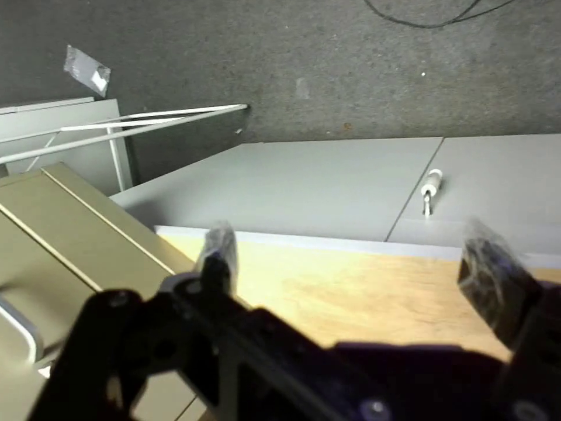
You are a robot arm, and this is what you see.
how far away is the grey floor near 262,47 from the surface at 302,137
It comes to 0.30 m.

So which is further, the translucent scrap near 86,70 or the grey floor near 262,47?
The translucent scrap.

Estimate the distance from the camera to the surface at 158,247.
0.57 m, roughly.

